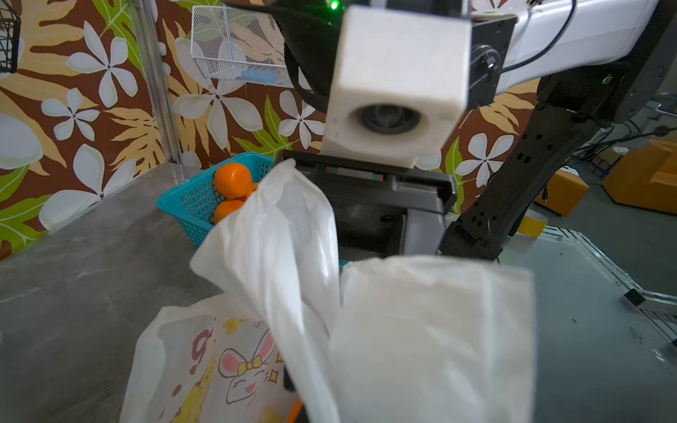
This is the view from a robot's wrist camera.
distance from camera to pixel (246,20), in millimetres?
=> 537 mm
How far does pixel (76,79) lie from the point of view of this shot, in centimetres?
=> 45.7 cm
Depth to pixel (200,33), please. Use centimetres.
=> 47.0 cm
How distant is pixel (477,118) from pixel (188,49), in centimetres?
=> 73.2 cm
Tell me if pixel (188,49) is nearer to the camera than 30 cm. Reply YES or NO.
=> NO
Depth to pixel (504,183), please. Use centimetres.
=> 35.8 cm
